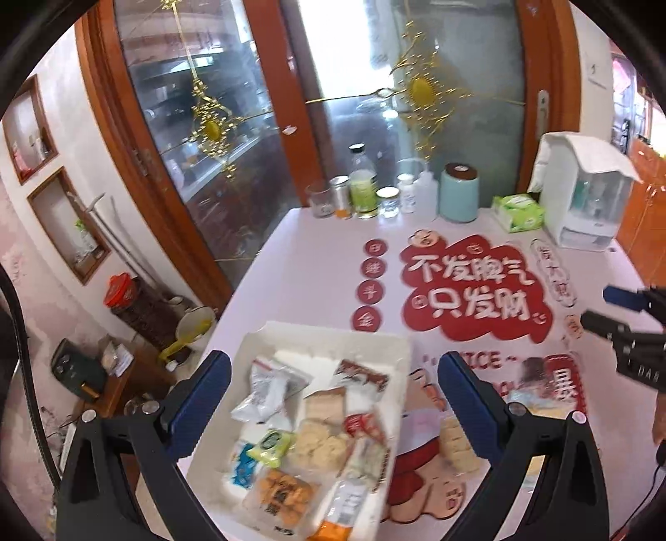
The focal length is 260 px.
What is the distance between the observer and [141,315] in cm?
102.3

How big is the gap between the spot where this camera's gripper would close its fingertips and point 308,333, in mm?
243

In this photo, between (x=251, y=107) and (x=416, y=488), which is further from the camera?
(x=251, y=107)

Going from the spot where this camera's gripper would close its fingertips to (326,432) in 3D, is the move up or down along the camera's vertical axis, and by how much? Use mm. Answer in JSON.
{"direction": "down", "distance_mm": 156}

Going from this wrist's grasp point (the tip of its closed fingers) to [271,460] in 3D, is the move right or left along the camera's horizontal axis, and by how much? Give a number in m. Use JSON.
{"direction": "left", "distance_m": 0.077}

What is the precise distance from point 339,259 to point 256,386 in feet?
1.103

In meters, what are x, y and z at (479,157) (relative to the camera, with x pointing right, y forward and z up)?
(0.408, 0.557, 0.343)

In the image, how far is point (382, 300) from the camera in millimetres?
473

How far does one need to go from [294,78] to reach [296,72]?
0.019 meters

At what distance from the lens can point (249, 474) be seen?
265mm

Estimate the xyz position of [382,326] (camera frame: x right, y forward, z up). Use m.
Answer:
(0.089, 0.435, -0.078)

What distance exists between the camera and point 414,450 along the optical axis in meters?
0.282

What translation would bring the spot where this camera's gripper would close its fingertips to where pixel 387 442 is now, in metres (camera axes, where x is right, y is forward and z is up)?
(0.076, 0.160, -0.182)

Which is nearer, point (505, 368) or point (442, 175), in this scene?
point (505, 368)

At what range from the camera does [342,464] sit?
0.842ft

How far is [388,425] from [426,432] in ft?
0.187

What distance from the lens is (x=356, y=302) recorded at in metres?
0.483

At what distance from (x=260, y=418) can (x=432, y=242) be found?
50.1 cm

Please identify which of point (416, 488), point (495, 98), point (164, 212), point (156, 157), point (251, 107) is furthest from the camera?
point (164, 212)

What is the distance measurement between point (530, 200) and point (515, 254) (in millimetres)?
177

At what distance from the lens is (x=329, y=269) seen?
0.559 metres

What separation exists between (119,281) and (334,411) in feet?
4.152

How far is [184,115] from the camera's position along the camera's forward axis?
62.4 cm

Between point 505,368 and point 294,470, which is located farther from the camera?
point 505,368

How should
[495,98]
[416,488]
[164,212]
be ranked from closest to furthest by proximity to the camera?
[416,488], [495,98], [164,212]

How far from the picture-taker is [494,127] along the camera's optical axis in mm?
479

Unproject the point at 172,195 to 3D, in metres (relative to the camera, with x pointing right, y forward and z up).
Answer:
(-0.664, 0.882, 0.363)
